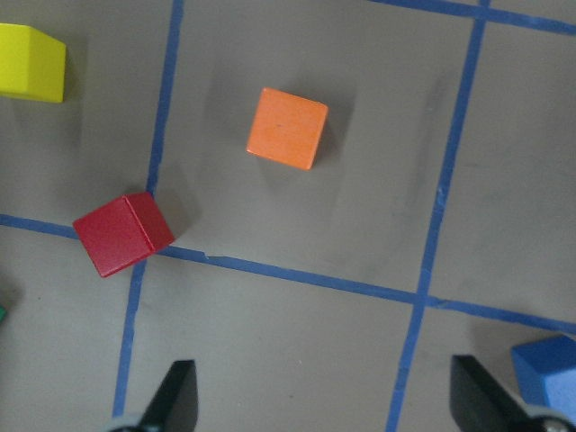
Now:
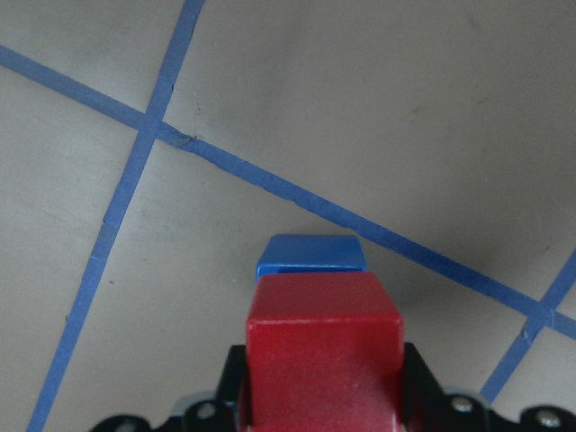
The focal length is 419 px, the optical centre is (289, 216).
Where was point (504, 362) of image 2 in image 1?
out of view
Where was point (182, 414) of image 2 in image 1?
on the gripper
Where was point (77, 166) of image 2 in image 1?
[376, 336]
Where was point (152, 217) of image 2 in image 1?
[430, 355]
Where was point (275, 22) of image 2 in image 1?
[487, 223]
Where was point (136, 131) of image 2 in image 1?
[412, 305]
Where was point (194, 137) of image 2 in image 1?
[450, 300]
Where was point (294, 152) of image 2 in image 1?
[515, 293]
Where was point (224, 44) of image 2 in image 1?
[458, 242]
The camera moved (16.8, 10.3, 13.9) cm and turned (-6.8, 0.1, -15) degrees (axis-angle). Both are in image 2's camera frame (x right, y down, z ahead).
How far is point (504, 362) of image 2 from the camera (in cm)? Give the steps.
Match in image 1: out of view, so can't triangulate
Estimated depth ≈ 23.5 cm
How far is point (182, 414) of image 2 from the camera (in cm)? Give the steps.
Match in image 1: it moves with the camera, so can't triangulate
Estimated depth ≈ 10.9 cm
